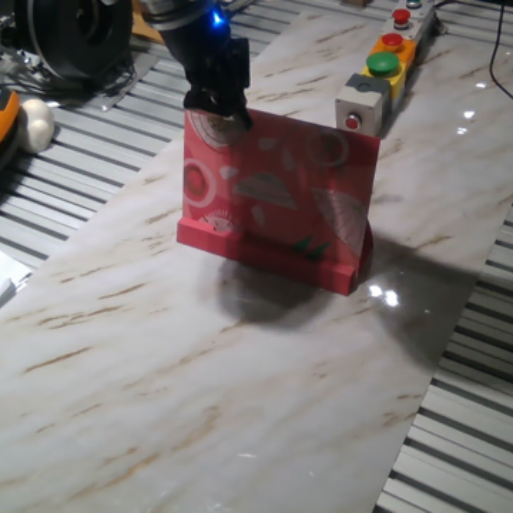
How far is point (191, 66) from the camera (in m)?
0.734
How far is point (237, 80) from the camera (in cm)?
79.1
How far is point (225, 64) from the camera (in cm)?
77.6
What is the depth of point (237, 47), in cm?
80.0
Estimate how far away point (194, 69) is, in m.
0.736
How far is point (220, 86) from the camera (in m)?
0.774
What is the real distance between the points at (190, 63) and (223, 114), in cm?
7.5
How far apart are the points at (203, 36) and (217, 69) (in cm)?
4.9
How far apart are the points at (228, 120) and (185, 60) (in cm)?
10.8
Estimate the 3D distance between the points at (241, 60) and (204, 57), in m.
0.089
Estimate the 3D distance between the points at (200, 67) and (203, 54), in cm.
1.9
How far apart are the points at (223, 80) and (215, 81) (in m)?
0.009
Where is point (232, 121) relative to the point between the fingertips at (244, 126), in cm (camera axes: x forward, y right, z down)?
-2.6, -1.1, 0.0
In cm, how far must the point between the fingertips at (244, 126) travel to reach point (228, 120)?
3.0
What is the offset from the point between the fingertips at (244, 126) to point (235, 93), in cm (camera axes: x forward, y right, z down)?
-3.3, -0.7, -3.4
